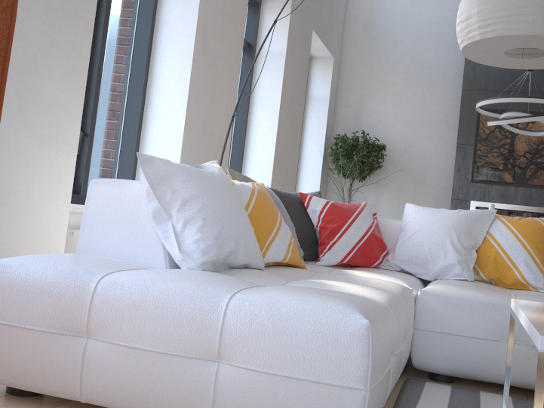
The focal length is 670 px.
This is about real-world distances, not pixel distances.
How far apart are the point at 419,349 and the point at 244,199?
40.2 inches

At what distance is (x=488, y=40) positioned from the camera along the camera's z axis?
2.71 m

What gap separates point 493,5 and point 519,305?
3.92 ft

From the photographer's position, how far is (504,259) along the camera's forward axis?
137 inches

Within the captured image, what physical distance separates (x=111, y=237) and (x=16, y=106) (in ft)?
3.20

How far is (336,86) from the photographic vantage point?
9649mm

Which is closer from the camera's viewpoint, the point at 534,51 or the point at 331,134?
the point at 534,51

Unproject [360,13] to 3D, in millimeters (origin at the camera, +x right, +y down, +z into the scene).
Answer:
(1286, -2771, 9670)

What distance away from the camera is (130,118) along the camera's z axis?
489 cm

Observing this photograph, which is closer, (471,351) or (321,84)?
(471,351)

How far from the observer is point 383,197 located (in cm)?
942

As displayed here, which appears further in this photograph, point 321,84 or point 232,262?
point 321,84

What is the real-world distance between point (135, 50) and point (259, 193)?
242 centimetres

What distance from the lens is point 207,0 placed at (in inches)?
196

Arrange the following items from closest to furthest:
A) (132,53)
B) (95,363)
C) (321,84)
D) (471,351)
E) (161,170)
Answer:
(95,363) < (161,170) < (471,351) < (132,53) < (321,84)

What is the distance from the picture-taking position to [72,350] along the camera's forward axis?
1956 mm

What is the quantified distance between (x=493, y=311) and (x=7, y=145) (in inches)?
89.9

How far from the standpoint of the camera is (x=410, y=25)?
31.0 ft

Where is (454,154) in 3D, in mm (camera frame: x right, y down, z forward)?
(2502, -674, 9180)

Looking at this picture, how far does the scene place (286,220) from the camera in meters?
3.34

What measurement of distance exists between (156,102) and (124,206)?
8.27ft

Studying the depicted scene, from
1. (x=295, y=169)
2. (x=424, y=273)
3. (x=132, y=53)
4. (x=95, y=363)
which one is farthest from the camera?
(x=295, y=169)

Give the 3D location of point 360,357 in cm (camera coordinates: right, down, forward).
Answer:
(22, 39, 172)
